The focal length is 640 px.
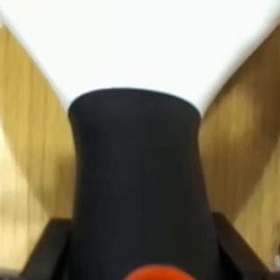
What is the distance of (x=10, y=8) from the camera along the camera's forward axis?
18.8cm

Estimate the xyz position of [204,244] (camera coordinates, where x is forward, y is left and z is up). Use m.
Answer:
(0.149, -0.014, -0.024)

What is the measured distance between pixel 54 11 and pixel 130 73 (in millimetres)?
29

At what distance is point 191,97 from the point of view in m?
0.179

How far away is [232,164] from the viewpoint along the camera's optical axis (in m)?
0.317

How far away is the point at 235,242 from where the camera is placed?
0.501 ft

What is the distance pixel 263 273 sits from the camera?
13.9cm

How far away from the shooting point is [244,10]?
0.630 ft

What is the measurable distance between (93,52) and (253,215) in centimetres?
16.0

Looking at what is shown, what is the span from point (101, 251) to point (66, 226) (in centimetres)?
1.5

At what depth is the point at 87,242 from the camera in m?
0.148

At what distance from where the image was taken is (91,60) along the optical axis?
0.179m

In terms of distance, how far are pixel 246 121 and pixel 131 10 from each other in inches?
5.99

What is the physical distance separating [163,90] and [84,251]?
0.172 feet

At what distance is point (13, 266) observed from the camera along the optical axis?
11.50 inches

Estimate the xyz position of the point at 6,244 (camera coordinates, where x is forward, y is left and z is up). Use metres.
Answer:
(0.294, 0.062, -0.049)

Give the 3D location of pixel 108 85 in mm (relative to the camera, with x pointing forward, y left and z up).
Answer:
(175, 9, 15)
